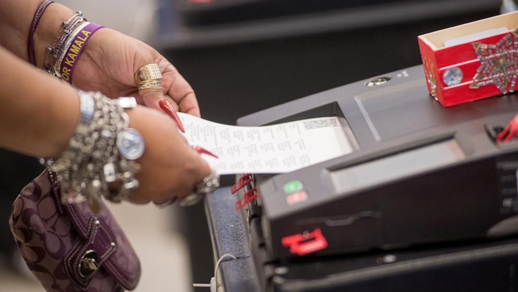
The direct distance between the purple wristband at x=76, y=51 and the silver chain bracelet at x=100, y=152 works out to 23cm.
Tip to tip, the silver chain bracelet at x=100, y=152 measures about 9cm.
